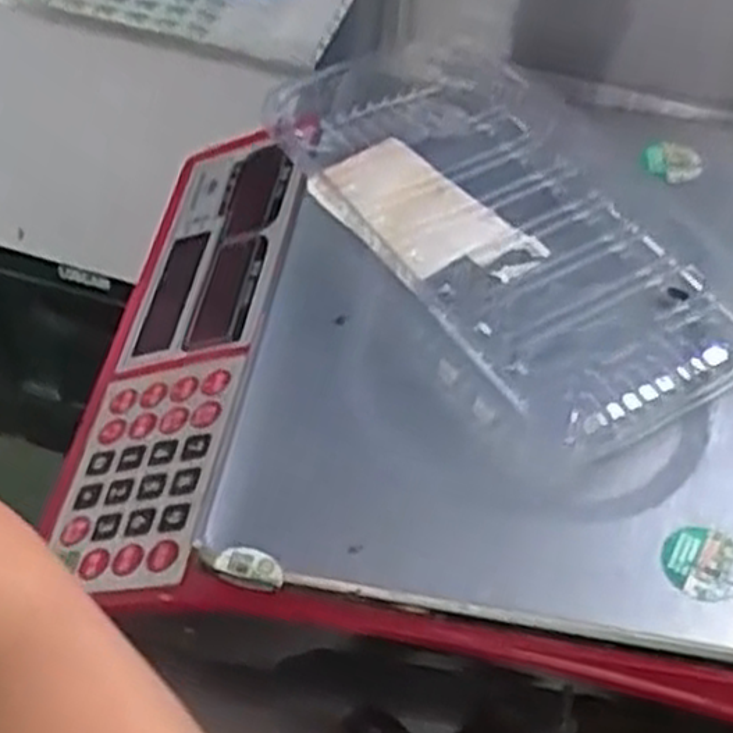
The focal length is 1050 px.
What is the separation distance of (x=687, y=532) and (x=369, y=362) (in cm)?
13.8

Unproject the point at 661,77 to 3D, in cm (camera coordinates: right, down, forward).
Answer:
(14.7, -14.3, 54.6)

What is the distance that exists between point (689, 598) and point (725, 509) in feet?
0.133

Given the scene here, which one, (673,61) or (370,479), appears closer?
(370,479)

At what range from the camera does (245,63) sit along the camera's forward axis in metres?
0.814

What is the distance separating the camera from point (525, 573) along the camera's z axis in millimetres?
363

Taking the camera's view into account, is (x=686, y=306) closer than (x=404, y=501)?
No

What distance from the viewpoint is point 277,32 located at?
807 mm

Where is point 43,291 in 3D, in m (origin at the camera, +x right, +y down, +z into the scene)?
(-0.349, -0.079, 1.143)

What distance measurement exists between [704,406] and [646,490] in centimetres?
4.3

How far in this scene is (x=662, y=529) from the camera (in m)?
0.375

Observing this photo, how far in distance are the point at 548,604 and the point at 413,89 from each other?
0.267 m

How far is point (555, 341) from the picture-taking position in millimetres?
430

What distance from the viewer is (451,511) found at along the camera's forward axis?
0.380 meters

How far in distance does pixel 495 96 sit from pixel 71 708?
355mm

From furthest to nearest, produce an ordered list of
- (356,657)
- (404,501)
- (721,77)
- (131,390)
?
(721,77)
(131,390)
(356,657)
(404,501)

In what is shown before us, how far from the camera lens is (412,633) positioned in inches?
14.45

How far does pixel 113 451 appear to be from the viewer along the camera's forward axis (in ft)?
1.474

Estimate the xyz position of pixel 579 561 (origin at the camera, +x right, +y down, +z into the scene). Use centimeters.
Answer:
(7.5, 6.9, 36.7)

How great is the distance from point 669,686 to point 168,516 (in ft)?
0.658

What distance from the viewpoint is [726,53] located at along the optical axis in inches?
20.46

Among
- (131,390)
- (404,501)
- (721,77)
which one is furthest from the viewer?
(721,77)

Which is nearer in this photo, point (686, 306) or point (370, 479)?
point (370, 479)
